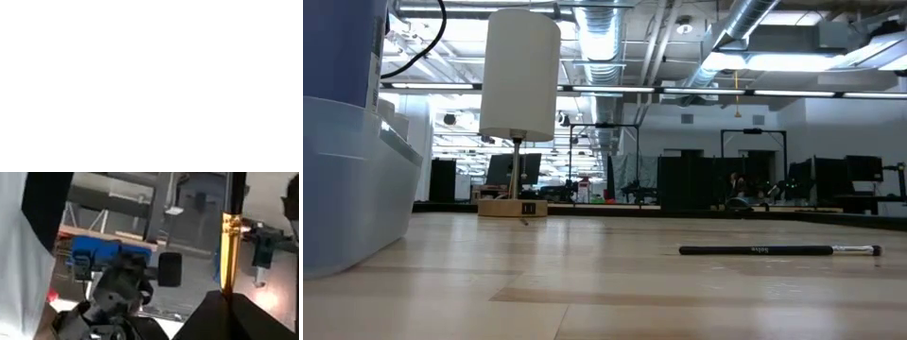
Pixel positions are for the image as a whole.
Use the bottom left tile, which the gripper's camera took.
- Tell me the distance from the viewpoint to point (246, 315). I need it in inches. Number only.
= 3.4
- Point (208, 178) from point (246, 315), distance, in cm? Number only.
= 288.0
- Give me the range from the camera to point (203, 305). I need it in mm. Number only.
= 94
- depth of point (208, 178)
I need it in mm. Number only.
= 2864
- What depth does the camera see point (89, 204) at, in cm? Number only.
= 349.5
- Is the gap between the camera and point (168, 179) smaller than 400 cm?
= yes
